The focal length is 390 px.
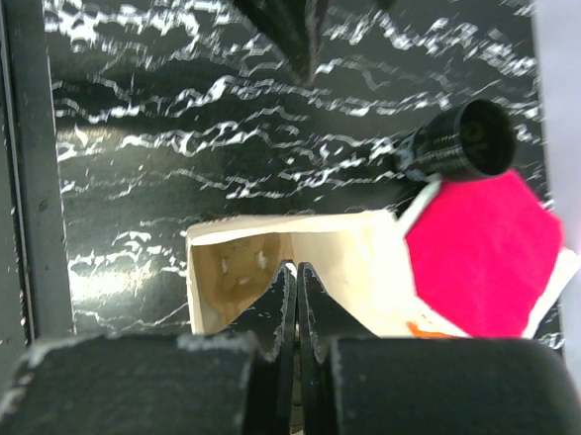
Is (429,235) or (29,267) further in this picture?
(429,235)

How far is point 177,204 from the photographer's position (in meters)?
0.447

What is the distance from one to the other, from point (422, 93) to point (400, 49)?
68 millimetres

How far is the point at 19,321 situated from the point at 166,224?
173 millimetres

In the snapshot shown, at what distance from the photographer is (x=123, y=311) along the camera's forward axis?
0.428 meters

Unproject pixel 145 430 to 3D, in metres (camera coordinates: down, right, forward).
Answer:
(0.016, -0.011, 0.030)

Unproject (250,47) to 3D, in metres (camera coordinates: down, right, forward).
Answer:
(-0.209, -0.049, 0.477)

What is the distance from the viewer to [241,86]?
472 millimetres

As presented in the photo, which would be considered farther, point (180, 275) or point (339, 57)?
point (339, 57)

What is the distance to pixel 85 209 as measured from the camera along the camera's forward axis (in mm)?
419

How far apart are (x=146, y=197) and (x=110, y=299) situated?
0.118 metres

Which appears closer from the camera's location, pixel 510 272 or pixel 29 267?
pixel 29 267

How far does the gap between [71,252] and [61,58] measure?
0.679ft

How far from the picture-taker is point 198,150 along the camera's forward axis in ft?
1.494

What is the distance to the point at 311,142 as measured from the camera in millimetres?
498

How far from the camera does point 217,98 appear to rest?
46.3 cm

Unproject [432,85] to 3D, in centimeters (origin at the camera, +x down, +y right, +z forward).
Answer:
(-19.2, 20.6, 55.6)

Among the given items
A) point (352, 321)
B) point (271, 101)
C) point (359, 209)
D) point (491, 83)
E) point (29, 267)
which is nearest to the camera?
point (352, 321)

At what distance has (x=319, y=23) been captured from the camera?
200 millimetres

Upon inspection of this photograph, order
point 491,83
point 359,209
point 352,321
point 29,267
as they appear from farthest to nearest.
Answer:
point 491,83 → point 359,209 → point 29,267 → point 352,321

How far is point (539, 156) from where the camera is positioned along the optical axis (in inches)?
24.30

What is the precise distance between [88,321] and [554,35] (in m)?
0.768

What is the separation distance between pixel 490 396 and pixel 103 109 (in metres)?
0.472
